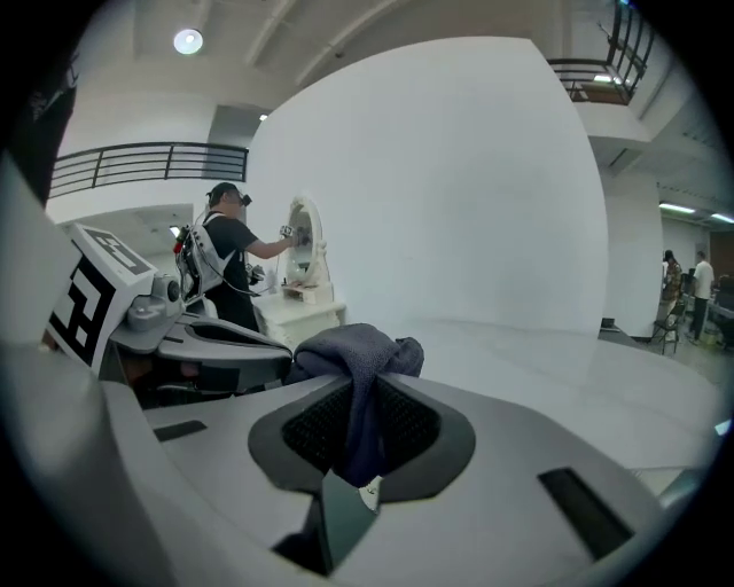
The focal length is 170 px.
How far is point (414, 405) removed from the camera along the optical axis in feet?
0.235

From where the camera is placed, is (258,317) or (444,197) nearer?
(444,197)

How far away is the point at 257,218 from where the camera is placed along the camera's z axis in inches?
83.59

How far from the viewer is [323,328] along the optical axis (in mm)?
1015

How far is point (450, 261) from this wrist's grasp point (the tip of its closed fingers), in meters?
0.667

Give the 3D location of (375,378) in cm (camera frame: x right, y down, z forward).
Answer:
(0.5, 5.4, 9.9)

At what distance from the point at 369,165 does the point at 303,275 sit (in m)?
0.920

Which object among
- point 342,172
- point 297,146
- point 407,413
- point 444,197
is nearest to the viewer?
point 407,413

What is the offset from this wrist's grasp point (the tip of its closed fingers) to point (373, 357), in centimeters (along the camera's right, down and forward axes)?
(1.1, -1.2, -0.4)

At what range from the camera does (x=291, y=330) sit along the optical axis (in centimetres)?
85.5

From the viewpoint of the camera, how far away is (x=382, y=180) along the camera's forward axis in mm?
795

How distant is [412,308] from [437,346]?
0.211 metres

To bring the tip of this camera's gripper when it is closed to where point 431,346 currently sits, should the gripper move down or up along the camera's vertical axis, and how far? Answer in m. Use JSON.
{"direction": "down", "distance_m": 0.212}

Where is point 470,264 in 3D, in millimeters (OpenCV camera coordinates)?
(395, -99, 602)

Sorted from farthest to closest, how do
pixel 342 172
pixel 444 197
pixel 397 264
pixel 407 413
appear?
pixel 342 172, pixel 397 264, pixel 444 197, pixel 407 413

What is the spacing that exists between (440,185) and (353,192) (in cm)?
51.5

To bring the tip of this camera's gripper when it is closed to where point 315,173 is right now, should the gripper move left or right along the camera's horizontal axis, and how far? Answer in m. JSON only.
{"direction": "left", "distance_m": 0.386}

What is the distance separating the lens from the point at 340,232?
1.052 meters

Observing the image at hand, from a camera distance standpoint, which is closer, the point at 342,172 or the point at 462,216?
the point at 462,216

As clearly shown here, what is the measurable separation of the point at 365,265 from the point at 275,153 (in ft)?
6.477

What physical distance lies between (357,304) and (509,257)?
2.640ft

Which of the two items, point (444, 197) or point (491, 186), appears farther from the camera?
point (444, 197)

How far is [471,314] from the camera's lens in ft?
2.046

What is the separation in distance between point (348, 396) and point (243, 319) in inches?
46.20

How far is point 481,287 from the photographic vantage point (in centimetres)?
58.8

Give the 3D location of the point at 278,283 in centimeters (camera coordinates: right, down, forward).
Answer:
(-100.2, -7.1, 181.0)

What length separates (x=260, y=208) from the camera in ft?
6.579
